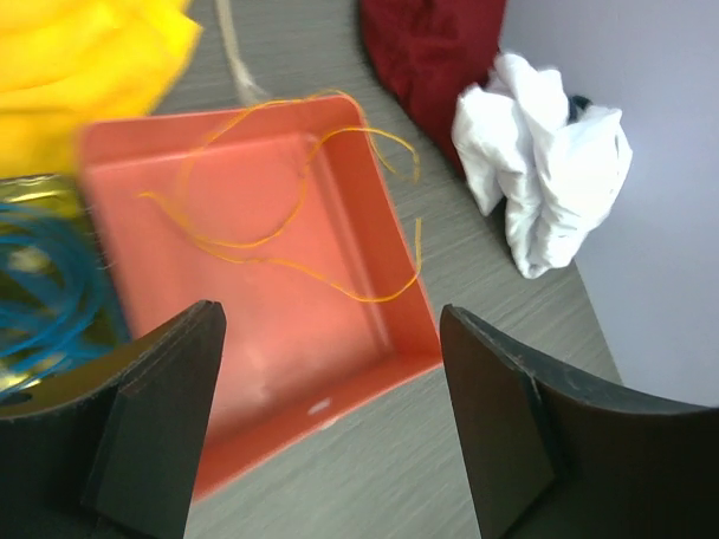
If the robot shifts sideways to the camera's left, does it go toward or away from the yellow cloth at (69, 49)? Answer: toward
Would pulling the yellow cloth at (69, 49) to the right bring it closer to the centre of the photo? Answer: yes
